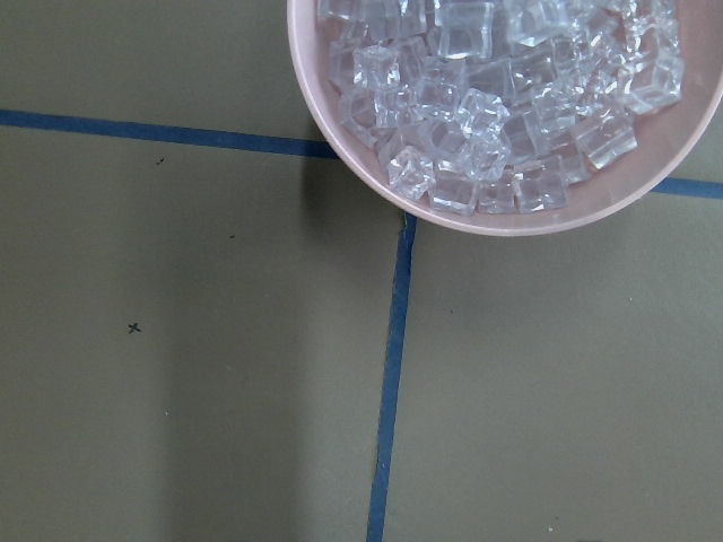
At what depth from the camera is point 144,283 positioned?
1.097ft

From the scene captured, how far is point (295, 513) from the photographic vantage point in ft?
1.115

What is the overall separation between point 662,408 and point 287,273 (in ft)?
0.845

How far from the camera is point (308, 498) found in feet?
1.114

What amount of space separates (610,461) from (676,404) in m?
0.056

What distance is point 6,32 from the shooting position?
1.076 feet

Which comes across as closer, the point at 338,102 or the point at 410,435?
the point at 338,102

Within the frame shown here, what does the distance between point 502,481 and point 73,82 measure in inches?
14.73

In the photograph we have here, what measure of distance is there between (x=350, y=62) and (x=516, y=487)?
27.9 centimetres

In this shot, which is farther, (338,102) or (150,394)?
(150,394)

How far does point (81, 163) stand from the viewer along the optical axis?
1.087ft

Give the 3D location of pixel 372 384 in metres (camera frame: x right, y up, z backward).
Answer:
(0.006, -0.074, -0.337)

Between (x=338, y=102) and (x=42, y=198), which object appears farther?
(x=42, y=198)

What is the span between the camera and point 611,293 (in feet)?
1.097

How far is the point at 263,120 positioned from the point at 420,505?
0.267 meters

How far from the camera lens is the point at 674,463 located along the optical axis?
339 mm

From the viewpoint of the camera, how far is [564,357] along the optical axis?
1.102 ft

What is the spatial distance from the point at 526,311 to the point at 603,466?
0.114m

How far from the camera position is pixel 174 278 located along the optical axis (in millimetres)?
334

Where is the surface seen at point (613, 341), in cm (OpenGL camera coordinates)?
(16.1, -4.7, -33.6)

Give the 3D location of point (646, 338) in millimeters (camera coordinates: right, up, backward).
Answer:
(182, -44, -336)
